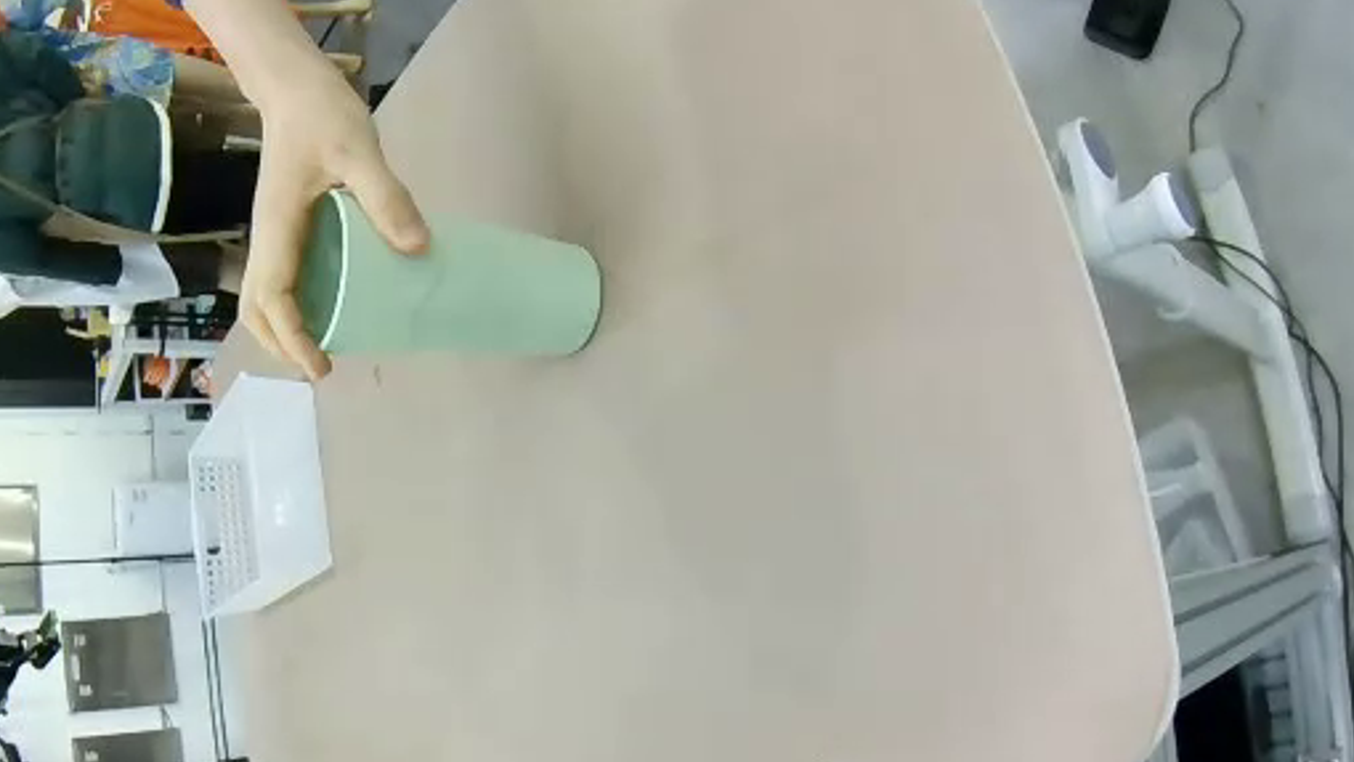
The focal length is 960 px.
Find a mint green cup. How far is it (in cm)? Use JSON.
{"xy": [468, 288], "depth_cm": 47.9}
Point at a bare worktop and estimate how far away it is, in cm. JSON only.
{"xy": [803, 428], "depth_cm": 42.1}
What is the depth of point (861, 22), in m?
0.373
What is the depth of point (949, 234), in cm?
35.1
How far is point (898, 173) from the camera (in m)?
0.367
